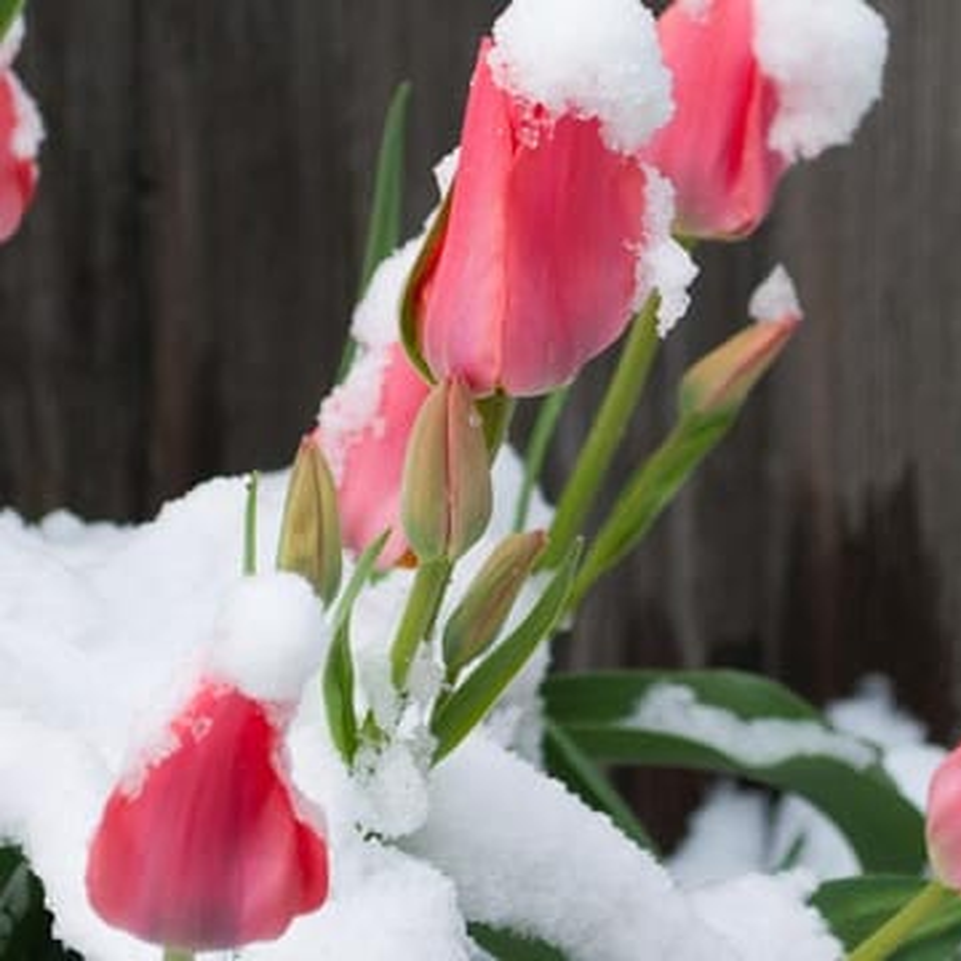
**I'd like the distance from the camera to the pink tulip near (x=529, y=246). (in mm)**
about 705mm

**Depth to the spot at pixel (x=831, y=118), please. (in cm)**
about 83.0cm

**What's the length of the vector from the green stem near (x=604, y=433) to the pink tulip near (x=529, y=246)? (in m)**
about 0.161m

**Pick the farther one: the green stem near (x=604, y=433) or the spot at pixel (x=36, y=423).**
the spot at pixel (x=36, y=423)

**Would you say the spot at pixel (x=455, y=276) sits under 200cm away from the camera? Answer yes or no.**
yes

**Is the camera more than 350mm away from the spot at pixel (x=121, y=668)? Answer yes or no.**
yes

